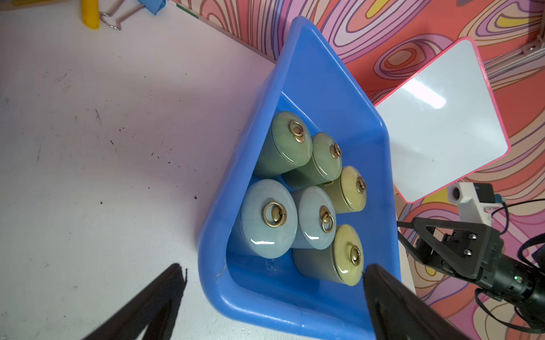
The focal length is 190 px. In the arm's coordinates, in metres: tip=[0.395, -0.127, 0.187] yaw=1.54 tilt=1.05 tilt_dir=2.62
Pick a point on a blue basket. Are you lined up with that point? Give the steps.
Blue basket: pixel (290, 307)
Spot straight below the gripper: (228, 269)
Offset right in the picture ≈ 0.062 m
Offset up in the picture ≈ -0.029 m
Picture right, in the arm's axes = (cos(yaw), sin(yaw)) = (cos(1.54), sin(1.54)) = (0.031, 1.000)
Picture up, in the arm's axes = (-sin(yaw), cos(yaw)) = (-1.000, 0.031)
Move = offset right × picture right + offset up × picture up = 0.062 × (0.031, 1.000) + (-0.029) × (-1.000, 0.031) = (0.031, 0.061) m
Goal = tip + move = (0.395, -0.127) + (0.031, 0.061) = (0.426, -0.066) m
Length of the move = √(0.031² + 0.061²) = 0.068 m
Lined up (within 0.02 m)? 0.068 ≥ 0.02, so no
